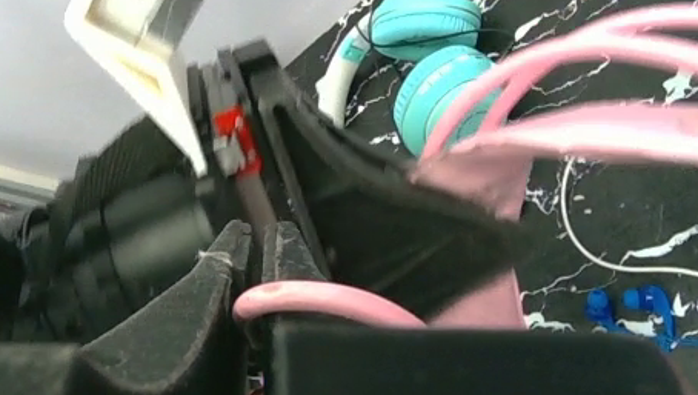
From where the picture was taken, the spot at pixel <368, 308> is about 3.7 inches away.
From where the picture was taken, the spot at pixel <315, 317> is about 3.6 inches away.
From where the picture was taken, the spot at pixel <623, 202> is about 18.0 inches away.
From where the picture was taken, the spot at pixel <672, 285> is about 16.9 inches away.
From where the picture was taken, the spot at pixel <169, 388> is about 2.1 inches away.
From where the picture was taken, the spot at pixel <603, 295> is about 17.4 inches away.
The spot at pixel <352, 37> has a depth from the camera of 23.7 inches.
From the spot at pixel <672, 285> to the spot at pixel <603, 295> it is 1.6 inches.
